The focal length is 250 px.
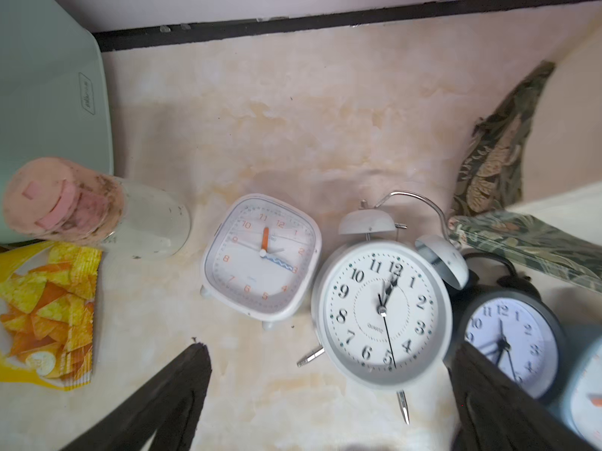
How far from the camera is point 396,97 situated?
26.5 cm

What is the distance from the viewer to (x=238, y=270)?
0.707ft

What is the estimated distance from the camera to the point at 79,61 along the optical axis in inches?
10.51

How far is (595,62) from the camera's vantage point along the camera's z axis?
121 mm

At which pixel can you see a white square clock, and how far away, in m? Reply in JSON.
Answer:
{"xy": [260, 258], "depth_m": 0.219}

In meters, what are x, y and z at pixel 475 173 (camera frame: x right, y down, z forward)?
(0.160, -0.045, 0.213)

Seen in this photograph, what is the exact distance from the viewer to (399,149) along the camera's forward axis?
0.838 feet

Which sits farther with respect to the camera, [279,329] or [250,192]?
[250,192]

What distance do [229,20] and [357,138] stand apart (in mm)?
224

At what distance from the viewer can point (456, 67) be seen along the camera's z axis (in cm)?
26.2

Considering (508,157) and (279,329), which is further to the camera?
(279,329)

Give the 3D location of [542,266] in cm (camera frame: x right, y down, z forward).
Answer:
(21.2, 3.4, 20.2)

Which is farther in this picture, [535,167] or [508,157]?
[508,157]

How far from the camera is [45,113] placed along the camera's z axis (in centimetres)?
21.7

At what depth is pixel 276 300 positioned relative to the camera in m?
0.206

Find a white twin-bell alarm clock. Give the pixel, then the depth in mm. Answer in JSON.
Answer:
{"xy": [381, 312], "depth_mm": 188}

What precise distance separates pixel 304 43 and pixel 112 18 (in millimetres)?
245

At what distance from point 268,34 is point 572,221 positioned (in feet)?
1.094

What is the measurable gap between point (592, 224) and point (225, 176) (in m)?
0.290
